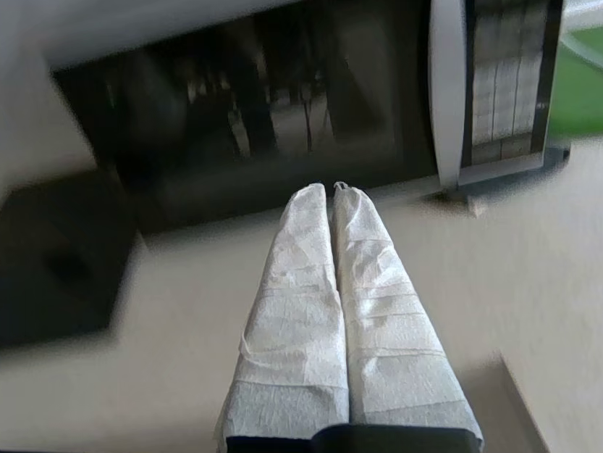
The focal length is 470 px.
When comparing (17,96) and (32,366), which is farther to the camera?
(17,96)

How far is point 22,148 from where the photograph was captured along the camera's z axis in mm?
906

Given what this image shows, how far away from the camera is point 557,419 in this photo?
36.6cm

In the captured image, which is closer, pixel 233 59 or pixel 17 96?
pixel 233 59

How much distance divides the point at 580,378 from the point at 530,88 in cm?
28.3

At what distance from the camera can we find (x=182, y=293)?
536mm

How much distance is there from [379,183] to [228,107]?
7.81 inches

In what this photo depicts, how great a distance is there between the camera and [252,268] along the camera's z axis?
1.772 feet

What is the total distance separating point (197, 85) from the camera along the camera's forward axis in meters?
0.463

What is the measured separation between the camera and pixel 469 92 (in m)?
0.480

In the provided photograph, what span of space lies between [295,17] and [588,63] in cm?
50.5

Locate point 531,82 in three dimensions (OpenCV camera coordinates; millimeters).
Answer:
(232, -146, 480)

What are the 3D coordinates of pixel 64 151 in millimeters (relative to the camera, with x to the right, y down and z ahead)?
(-438, -139, 837)

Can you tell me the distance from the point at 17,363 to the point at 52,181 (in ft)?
1.222

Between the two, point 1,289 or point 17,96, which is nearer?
point 1,289

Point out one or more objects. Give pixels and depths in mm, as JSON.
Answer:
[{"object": "microwave", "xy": [264, 109], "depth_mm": 489}]

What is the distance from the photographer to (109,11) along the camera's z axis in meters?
0.425

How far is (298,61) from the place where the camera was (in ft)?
1.503
